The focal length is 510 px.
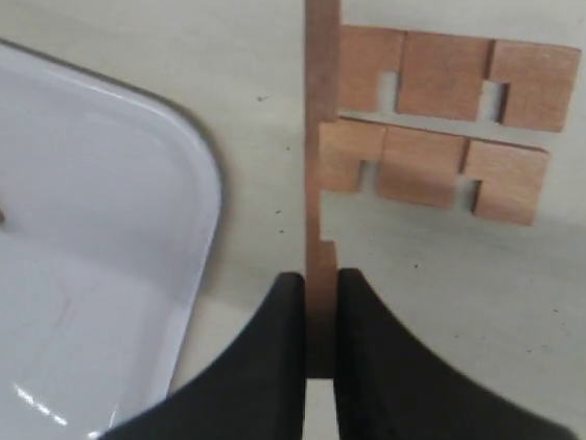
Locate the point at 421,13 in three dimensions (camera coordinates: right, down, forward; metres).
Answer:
(0.039, -0.063, 0.154)

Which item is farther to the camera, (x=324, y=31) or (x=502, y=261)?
(x=502, y=261)

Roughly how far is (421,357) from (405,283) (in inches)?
4.29

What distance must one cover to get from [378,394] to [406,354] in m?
0.01

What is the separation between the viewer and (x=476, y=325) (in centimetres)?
18.8

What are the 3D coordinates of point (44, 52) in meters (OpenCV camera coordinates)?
(-0.084, -0.056, 0.173)

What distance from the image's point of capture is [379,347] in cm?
8.3

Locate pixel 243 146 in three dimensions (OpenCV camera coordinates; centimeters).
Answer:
(-1.7, -2.5, 17.6)

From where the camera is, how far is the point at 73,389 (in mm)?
221

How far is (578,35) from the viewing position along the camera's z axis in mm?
150

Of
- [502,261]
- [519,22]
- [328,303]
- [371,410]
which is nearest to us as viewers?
[371,410]

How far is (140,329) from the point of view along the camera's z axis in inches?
8.10

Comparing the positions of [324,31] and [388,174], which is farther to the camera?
[388,174]

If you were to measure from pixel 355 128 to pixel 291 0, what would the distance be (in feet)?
0.14

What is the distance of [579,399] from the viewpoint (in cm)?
19.2

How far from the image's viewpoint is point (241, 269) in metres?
0.19

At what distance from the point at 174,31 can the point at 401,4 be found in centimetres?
7.2

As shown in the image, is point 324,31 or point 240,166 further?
point 240,166

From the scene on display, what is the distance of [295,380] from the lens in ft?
0.27

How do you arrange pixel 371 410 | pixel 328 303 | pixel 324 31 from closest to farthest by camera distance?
pixel 371 410 < pixel 324 31 < pixel 328 303

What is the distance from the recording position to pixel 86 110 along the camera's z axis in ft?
0.57

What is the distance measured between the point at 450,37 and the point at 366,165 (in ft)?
0.16

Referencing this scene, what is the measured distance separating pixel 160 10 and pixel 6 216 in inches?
3.82
